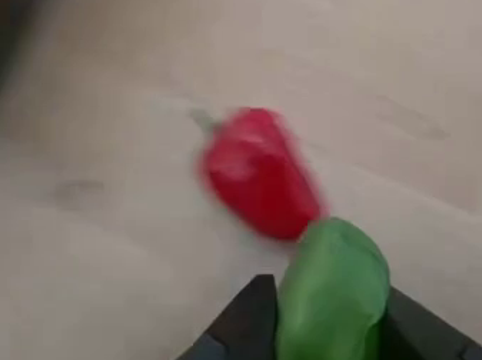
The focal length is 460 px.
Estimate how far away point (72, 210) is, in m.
0.142
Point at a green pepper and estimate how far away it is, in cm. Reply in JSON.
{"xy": [333, 290], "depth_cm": 9.0}
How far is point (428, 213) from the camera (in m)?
0.138
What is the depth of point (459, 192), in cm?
13.8
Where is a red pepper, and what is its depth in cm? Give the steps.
Location: (251, 166)
Edge pixels: (228, 120), (289, 240)
Span in pixels = √((289 - 228)² + (240 - 120)²) = 135 px
Physical span ≈ 3.6 cm
Depth = focal length · physical span / span in pixels = 460 · 3.6 / 135 = 12.3 cm
